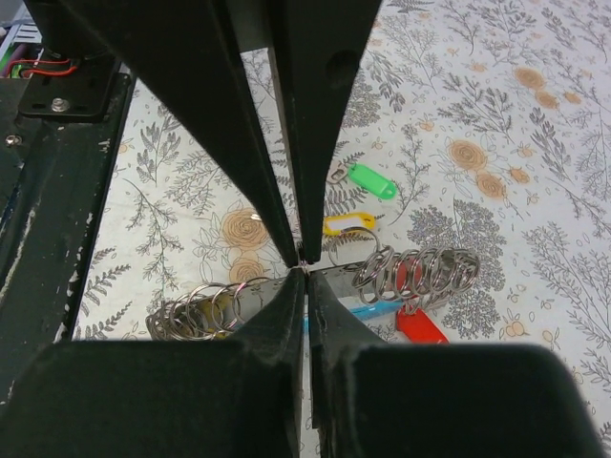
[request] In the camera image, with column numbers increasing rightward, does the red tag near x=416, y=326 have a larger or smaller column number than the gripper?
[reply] larger
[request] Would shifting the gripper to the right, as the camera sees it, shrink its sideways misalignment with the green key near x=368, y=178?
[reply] yes
